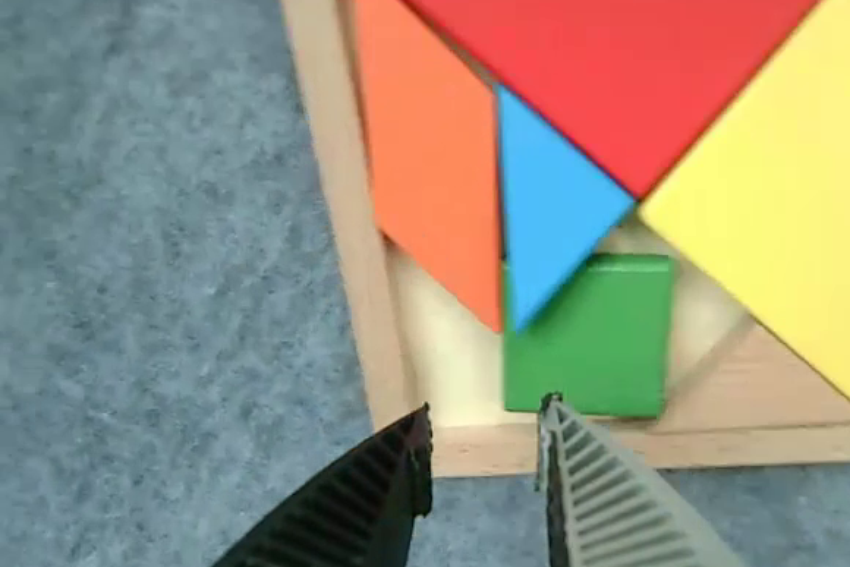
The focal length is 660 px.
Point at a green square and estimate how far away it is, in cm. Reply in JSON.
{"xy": [594, 349], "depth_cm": 14.0}
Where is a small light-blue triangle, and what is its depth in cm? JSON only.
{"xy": [562, 205], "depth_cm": 12.8}
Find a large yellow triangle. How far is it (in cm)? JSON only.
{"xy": [780, 202], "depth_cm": 12.7}
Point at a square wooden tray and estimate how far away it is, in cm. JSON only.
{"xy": [724, 430], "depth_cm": 14.7}
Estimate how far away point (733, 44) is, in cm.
11.8
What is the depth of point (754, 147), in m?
0.124
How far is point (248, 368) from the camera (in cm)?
16.0
